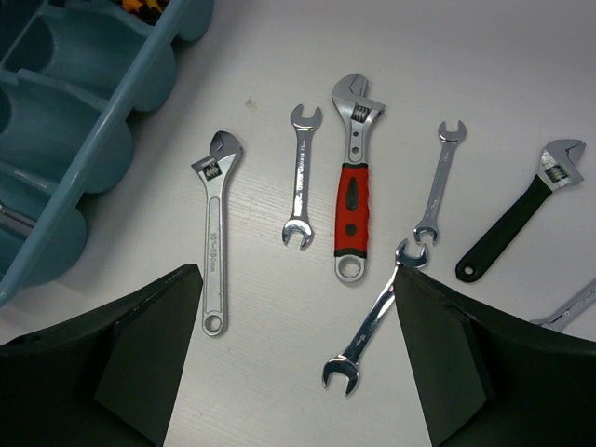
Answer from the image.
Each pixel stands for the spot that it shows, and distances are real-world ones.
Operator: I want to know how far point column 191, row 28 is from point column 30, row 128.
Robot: about 11.1 inches
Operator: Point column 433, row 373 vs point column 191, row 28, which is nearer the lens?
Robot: point column 433, row 373
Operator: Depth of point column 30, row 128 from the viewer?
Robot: about 21.0 inches
